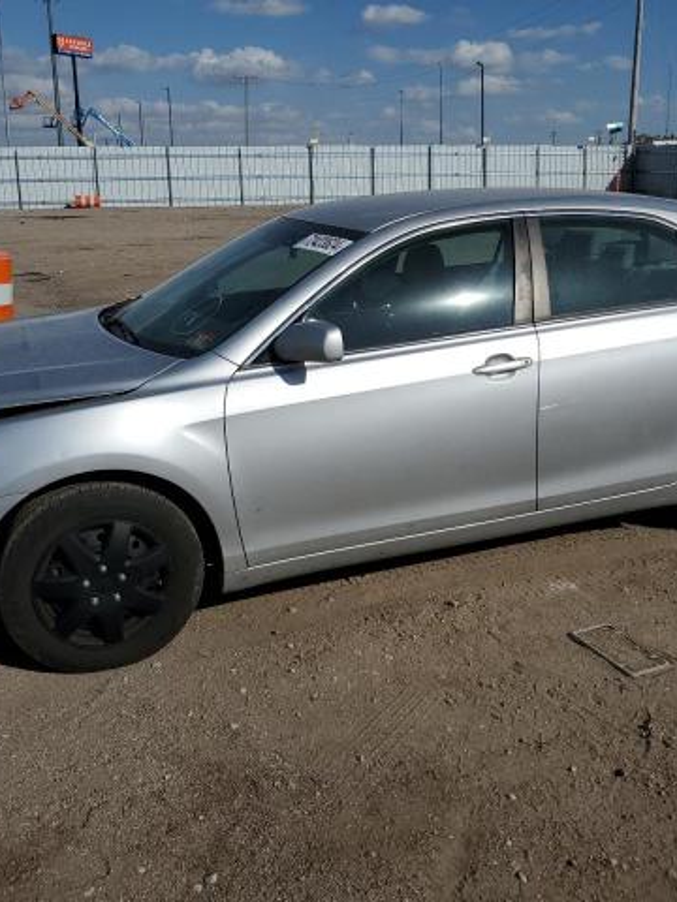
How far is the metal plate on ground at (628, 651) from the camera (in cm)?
371.8
